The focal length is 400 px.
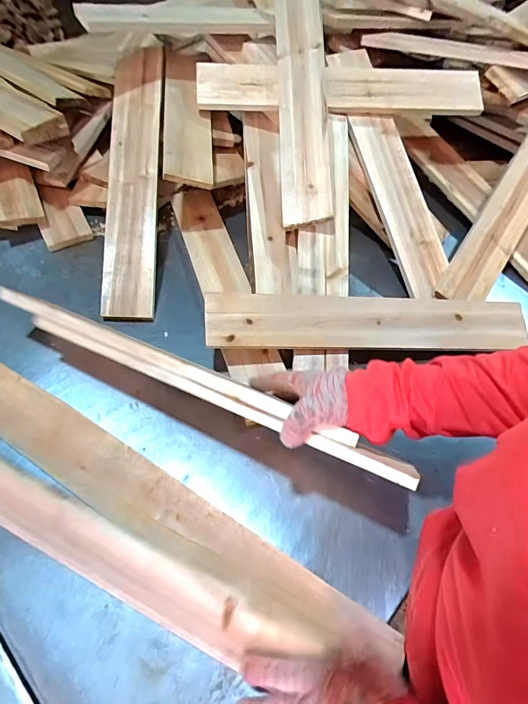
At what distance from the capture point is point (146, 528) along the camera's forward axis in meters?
0.452

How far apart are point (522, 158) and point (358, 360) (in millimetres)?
500

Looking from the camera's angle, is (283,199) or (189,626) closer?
(189,626)

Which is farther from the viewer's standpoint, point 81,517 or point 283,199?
point 283,199

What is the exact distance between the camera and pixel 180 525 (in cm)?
46.0

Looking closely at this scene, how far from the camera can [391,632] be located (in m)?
0.415

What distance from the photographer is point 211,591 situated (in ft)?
1.259

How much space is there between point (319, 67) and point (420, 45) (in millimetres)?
244

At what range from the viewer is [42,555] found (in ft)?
1.473

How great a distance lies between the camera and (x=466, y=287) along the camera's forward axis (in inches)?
26.03

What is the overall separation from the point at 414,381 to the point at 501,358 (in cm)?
7.8

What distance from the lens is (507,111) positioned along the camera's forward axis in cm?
79.0

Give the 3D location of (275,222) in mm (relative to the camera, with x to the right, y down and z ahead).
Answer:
(19, -215, 672)

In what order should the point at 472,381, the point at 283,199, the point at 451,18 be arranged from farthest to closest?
the point at 451,18 > the point at 283,199 > the point at 472,381

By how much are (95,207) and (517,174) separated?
29.62 inches

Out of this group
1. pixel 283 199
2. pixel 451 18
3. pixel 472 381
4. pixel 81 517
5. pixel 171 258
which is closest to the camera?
pixel 472 381

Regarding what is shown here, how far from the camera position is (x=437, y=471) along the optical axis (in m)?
0.527

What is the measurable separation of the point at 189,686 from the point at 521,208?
820mm

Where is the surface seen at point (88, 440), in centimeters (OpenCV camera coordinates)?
(-22.0, 11.1, 50.8)

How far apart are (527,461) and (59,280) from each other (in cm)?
69.5

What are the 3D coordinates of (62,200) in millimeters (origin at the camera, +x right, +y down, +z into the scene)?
(-366, -274, 734)

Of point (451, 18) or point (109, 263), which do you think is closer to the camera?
point (109, 263)

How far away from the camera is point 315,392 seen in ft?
1.323
